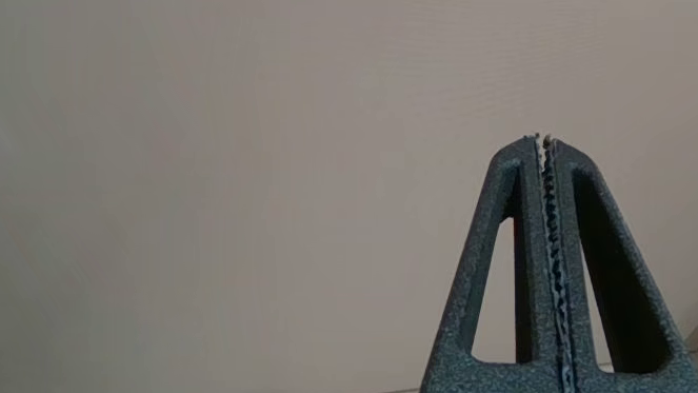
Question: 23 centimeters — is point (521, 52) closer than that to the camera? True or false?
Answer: False.

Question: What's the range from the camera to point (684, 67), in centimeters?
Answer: ~55 centimeters.

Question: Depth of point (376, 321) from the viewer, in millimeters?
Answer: ~768 millimeters.

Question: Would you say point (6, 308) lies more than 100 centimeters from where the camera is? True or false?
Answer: False.

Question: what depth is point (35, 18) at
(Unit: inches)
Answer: ~20 inches.

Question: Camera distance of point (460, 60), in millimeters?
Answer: ~539 millimeters.

